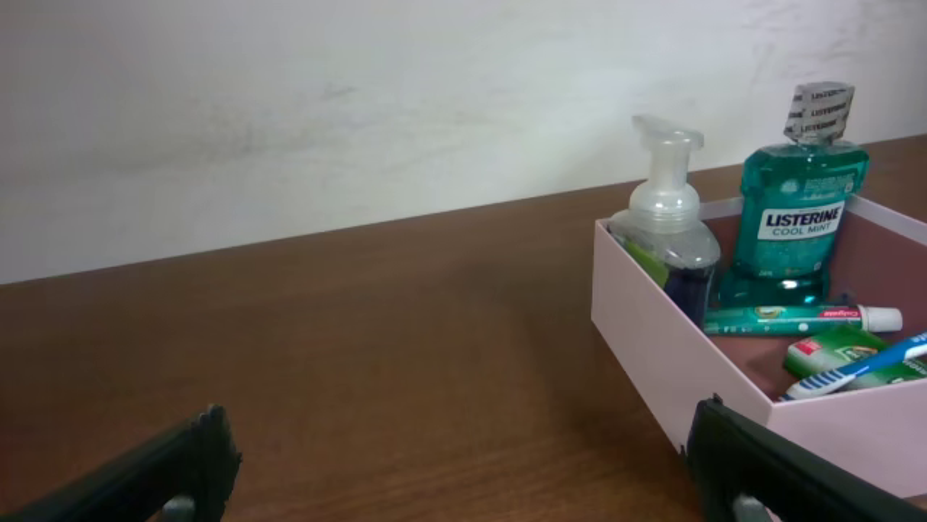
Q1. Does the end effector need a leftward or rightward shift to align with the green packet?
(1) right
(2) left
A1. (1)

Q2. Tell me whether the hand should shift up or down, as the wrist camera sees it, to point at the container near column 861, row 428.
(1) down
(2) up
A2. (1)

Q3. how far left or right do the fingers have to go to be in line with the container near column 861, row 428
(1) left: 172mm
(2) right: 172mm
A3. (2)

